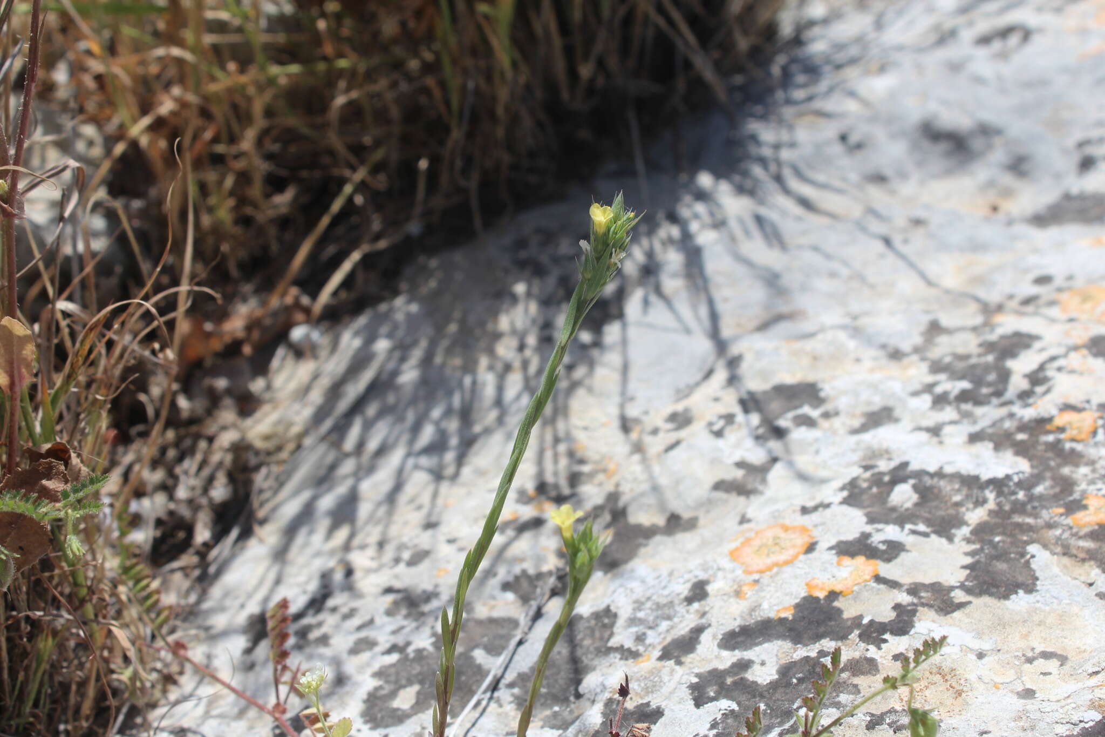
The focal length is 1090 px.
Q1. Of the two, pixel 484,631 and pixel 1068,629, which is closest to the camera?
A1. Pixel 1068,629

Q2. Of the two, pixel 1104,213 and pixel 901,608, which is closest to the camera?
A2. Pixel 901,608

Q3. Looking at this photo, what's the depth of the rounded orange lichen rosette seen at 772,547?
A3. About 40 centimetres

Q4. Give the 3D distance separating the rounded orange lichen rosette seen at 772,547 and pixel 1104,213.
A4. About 28 centimetres

